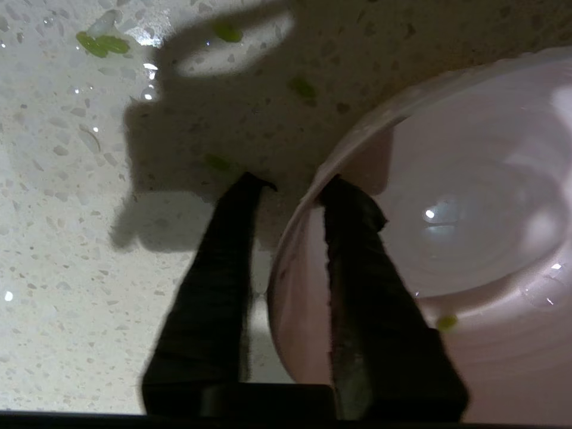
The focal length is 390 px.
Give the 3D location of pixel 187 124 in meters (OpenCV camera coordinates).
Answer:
(-0.029, -0.026, 0.112)

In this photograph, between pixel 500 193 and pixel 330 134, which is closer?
pixel 330 134

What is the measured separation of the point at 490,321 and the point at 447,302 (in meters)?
0.016

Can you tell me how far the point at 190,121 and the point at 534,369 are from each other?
0.491ft

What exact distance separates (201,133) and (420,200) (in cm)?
8.0

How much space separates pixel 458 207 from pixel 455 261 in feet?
0.081

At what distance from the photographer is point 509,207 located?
0.147 meters

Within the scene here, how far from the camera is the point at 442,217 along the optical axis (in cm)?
14.9

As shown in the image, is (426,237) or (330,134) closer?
(330,134)

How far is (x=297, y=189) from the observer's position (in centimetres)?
12.9

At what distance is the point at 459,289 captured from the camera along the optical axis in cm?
16.4

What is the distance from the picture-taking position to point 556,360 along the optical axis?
15.0 centimetres

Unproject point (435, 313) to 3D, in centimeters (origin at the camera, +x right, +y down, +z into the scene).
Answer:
(6.0, 4.0, 16.5)

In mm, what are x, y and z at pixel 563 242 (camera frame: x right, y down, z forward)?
(98, 10, 150)

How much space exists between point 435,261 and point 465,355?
3.9 cm

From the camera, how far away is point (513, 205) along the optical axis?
147 millimetres

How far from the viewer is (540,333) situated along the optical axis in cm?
15.4

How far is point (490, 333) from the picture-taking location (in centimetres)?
16.0

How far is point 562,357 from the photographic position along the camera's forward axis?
0.150 m
